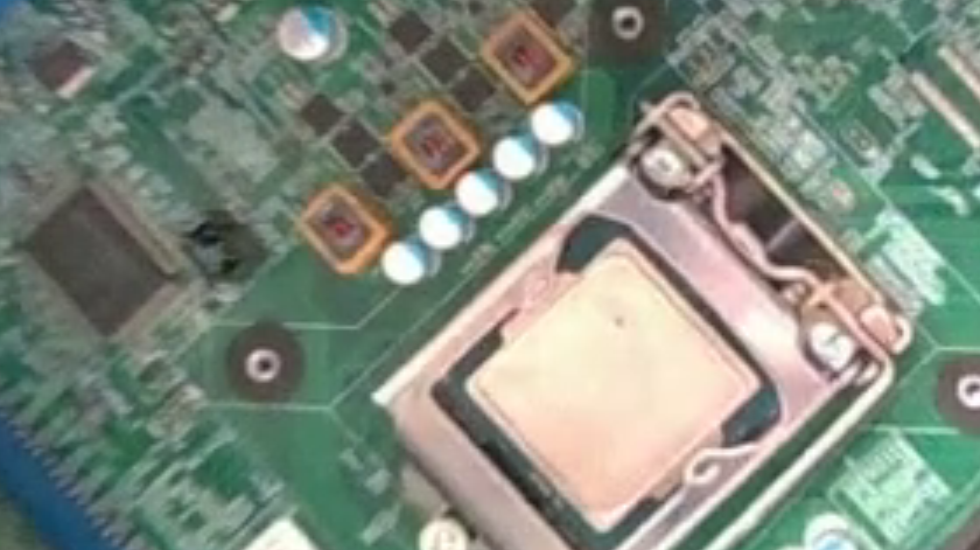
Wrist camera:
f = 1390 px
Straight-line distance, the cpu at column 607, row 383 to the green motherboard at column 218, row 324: 6 cm.
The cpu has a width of 3 cm.
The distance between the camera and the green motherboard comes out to 21 cm.
